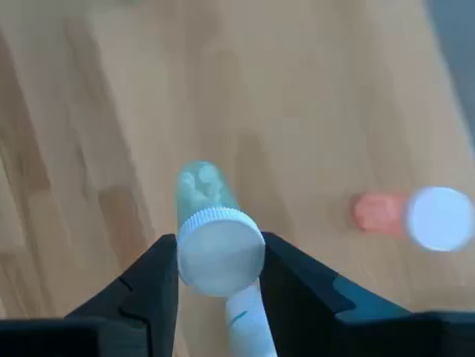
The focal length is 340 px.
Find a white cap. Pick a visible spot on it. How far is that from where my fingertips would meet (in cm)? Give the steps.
Where the fingertips would meet: pixel (220, 247), depth ≈ 10.9 cm
White cap: pixel (440, 224), depth ≈ 13.8 cm
Forward = object depth - fingertip depth = 13.8 - 10.9 = 2.9 cm
Right of the fingertips ≈ 9.4 cm
Down from the fingertips ≈ -0.4 cm
Total distance = sqrt(forward^2 + right^2 + down^2) = sqrt(2.9^2 + 9.4^2 + (-0.4)^2) = 9.8 cm
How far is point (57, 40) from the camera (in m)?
0.367
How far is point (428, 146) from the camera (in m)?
0.200
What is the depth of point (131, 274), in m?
0.076
